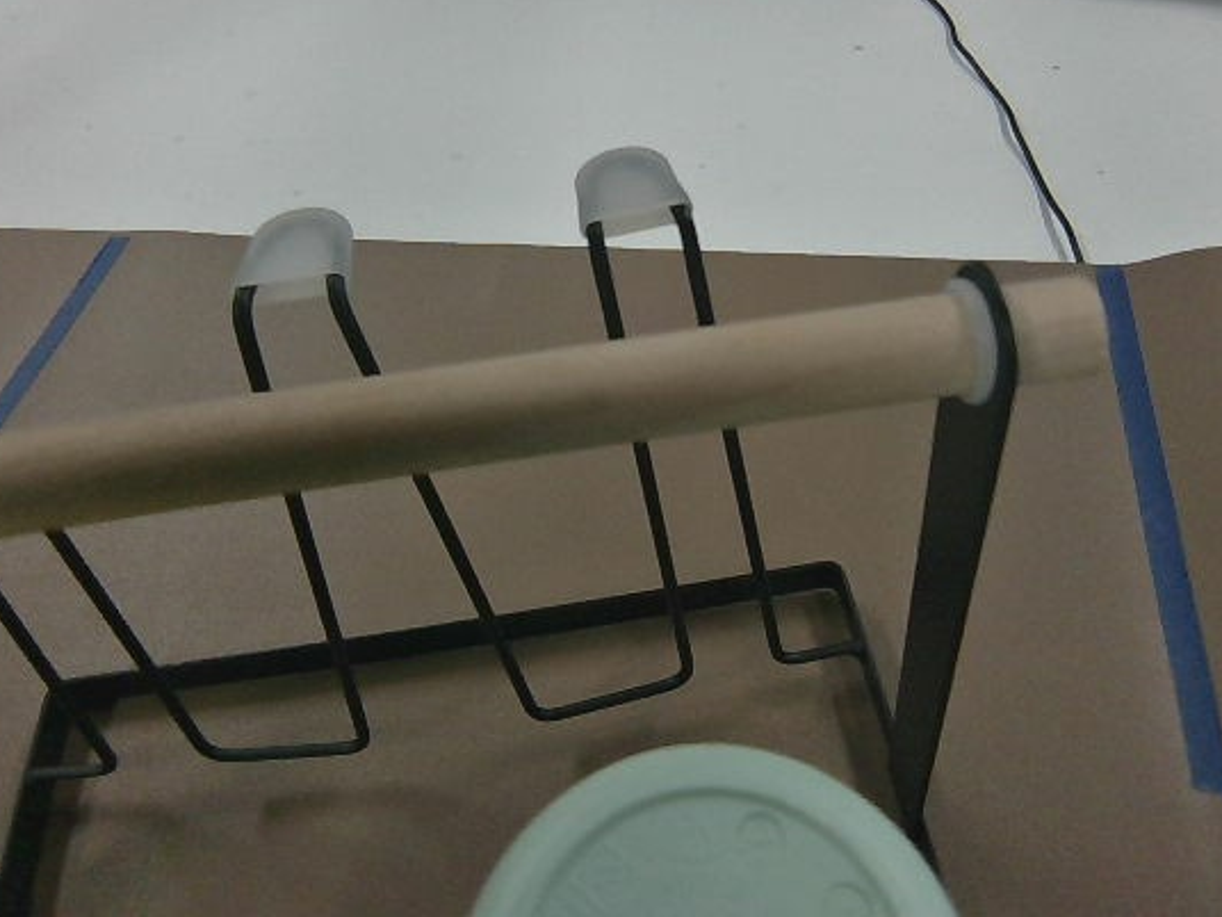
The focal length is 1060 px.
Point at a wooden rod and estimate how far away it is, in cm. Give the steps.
Position in the image: (498, 402)
Edges: (445, 365), (460, 467)
Span in pixels = sqrt((460 - 445)^2 + (467 - 365)^2) = 103 px
Physical span: about 1.4 cm
Depth = focal length * physical span / span in pixels = 1060 * 1.4 / 103 = 14.4 cm
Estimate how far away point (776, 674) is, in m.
0.294
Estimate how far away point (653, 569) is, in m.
0.322
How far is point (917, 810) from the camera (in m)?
0.252
